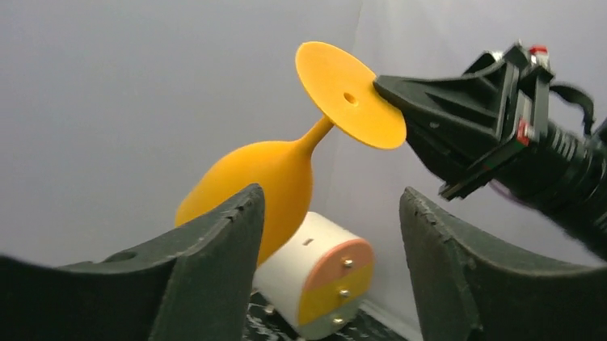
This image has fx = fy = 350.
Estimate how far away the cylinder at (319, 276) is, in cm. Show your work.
Real span ≈ 23.3 cm
Edge pixels: (283, 317), (356, 236)
Span in the image = sqrt((356 - 283)^2 + (317 - 236)^2) = 109 px
Distance from the camera = focal length * real span / span in the image = 350 * 23.3 / 109 = 74.8 cm
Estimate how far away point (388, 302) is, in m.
0.961
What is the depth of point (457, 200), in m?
0.812
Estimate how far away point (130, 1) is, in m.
0.540
